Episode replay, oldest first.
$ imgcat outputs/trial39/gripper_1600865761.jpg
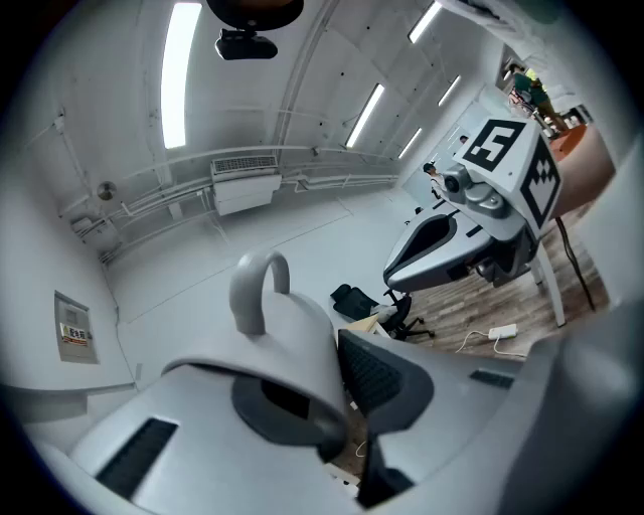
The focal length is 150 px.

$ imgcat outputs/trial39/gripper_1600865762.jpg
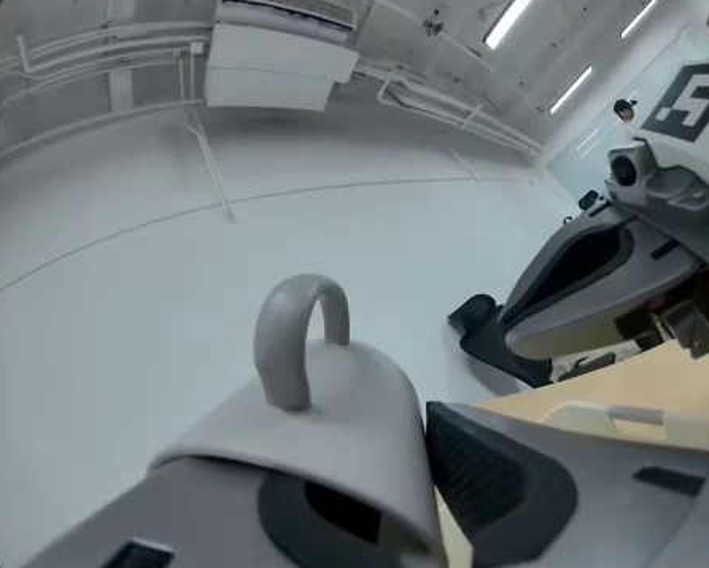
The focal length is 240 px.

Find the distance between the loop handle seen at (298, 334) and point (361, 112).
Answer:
9.7 ft
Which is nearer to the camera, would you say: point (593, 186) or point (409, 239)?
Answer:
point (409, 239)
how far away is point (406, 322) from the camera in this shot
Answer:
4.0 ft
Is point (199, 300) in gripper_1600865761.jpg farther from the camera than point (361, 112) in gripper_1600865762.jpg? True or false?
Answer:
false
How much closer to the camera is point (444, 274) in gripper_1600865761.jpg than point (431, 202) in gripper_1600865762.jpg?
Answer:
5.7 ft
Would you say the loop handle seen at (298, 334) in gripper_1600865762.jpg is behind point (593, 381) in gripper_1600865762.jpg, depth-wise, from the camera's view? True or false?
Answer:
false
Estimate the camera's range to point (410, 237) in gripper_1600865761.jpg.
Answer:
0.5 ft
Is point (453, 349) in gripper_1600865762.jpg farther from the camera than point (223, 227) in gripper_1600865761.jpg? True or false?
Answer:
false
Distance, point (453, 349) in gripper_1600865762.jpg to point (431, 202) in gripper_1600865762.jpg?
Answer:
4.1 ft
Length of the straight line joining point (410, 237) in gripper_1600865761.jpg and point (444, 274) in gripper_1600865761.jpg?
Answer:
0.2 ft
